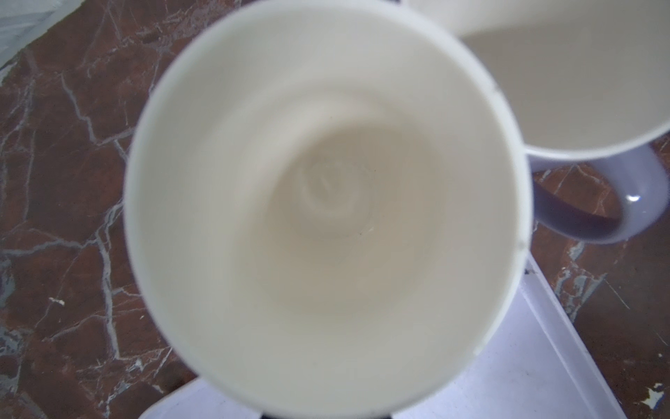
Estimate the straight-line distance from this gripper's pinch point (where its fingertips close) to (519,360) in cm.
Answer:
12.5

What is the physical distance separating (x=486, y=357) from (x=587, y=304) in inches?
2.64

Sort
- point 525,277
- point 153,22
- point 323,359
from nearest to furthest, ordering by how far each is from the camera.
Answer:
point 323,359 → point 525,277 → point 153,22

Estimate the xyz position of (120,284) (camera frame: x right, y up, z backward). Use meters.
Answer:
(-0.147, -0.049, -0.162)

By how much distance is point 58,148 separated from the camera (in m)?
0.166

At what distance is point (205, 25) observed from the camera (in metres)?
0.158

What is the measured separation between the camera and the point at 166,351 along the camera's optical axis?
15.9 cm

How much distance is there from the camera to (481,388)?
5.57 inches

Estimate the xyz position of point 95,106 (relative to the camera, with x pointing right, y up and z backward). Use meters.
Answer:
(-0.166, 0.067, -0.164)

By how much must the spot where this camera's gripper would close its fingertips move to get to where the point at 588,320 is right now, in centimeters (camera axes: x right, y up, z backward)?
(15.3, -1.2, -4.6)

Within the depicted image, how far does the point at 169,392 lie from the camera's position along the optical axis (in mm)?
158

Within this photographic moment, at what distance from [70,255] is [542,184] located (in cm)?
31.6

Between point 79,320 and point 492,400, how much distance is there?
27.7 centimetres

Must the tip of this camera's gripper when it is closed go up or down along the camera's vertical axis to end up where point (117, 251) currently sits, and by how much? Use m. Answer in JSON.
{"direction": "up", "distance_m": 0.023}

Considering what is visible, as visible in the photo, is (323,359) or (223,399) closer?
(323,359)

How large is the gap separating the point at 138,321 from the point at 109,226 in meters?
0.064

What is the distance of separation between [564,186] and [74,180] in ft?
1.058

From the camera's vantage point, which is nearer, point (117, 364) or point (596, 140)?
point (596, 140)

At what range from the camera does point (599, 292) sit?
0.140 metres

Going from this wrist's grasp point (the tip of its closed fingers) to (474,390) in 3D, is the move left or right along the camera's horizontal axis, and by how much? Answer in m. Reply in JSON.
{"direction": "right", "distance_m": 0.086}

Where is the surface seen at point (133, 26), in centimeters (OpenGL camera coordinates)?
(-13.9, 11.8, -16.3)

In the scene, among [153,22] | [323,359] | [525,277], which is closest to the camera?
[323,359]

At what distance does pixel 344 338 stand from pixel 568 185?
165 mm

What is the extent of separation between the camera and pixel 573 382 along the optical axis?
13.8 cm

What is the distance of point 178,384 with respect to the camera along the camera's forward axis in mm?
158

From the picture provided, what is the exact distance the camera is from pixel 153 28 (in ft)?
0.530

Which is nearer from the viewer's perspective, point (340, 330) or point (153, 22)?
point (340, 330)
